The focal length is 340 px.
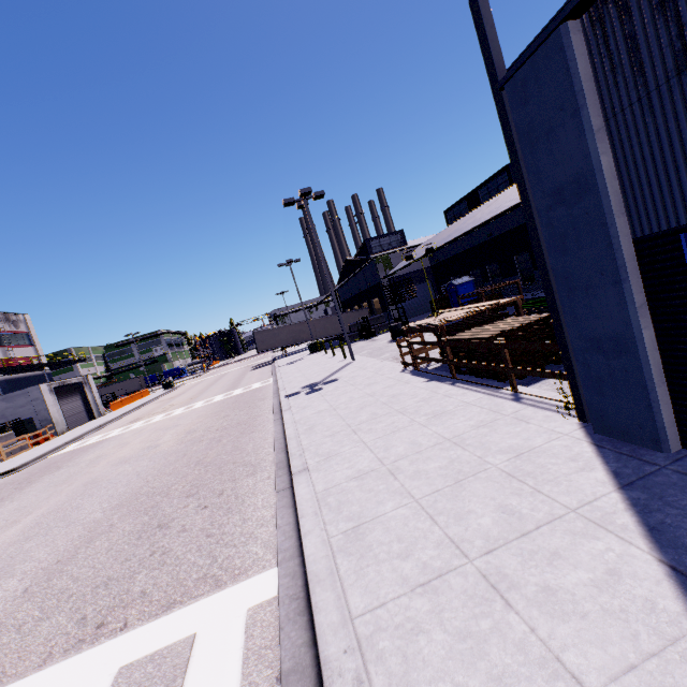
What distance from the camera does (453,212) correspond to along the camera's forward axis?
122 ft

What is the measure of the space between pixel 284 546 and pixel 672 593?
4126 mm

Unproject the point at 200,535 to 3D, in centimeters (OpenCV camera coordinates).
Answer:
(-253, 338, 607)

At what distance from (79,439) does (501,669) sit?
102 ft

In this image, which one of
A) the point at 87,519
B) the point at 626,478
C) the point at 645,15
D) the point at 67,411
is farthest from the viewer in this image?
the point at 67,411

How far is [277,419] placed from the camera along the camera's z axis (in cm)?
1255

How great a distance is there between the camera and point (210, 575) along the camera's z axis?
484 cm

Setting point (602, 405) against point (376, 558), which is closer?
point (376, 558)

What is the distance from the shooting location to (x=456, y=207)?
120 ft

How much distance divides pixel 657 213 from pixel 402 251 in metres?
36.1

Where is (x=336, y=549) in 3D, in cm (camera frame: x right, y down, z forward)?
(-8, 249, 416)

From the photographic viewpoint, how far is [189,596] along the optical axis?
455cm

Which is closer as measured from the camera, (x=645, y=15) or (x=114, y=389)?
(x=645, y=15)

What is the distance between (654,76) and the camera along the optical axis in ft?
10.6

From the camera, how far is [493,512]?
3.96 metres

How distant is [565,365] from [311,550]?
454cm

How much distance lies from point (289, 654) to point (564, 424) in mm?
4859

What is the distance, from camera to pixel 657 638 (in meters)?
2.29

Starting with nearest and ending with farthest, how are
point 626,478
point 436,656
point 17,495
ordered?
point 436,656, point 626,478, point 17,495

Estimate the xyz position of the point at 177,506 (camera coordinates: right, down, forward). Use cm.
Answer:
(-369, 362, 765)

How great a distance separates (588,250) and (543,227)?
726 millimetres

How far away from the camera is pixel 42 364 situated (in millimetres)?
39188
